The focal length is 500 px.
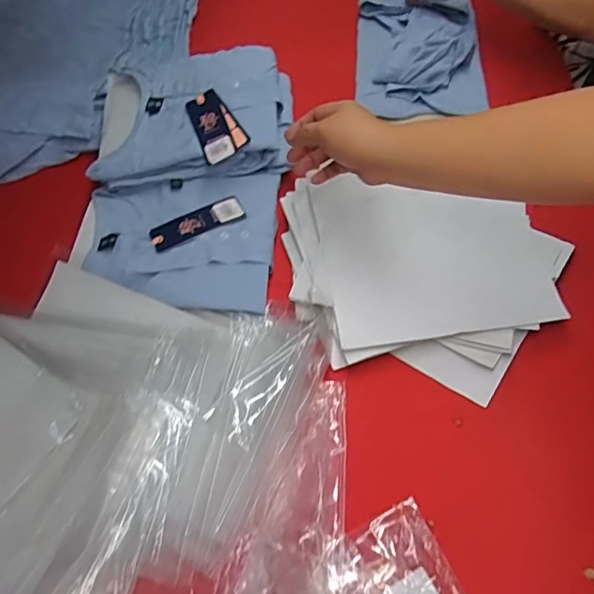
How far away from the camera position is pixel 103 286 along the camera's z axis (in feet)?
1.95

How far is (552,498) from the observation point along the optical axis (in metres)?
0.47

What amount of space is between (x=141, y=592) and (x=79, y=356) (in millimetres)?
252

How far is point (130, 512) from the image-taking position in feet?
1.51

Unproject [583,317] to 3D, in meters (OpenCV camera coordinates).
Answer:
(0.323, 0.023, 0.550)

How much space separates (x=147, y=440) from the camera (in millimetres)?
472

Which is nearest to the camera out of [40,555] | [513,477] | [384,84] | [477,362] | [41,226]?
[40,555]

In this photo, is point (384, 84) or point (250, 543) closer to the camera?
point (250, 543)

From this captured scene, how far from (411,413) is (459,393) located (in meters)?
0.06

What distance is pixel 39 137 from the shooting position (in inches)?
29.47

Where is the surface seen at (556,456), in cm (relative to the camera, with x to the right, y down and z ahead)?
(26.5, 16.3, 49.5)

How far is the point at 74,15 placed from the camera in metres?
0.90

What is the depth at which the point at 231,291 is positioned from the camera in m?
0.59

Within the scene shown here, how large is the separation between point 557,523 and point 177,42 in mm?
877

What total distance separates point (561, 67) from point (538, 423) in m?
0.66

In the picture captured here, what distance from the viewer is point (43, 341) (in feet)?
1.88

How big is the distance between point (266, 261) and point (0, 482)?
348mm

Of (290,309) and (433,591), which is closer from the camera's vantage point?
(433,591)

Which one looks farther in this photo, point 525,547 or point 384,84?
point 384,84

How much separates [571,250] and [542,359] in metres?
0.17

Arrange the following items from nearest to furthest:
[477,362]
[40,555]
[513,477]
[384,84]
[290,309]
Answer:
[40,555], [513,477], [477,362], [290,309], [384,84]

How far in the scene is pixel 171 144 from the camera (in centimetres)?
67.7

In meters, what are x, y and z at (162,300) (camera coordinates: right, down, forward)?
(-0.154, 0.004, 0.577)
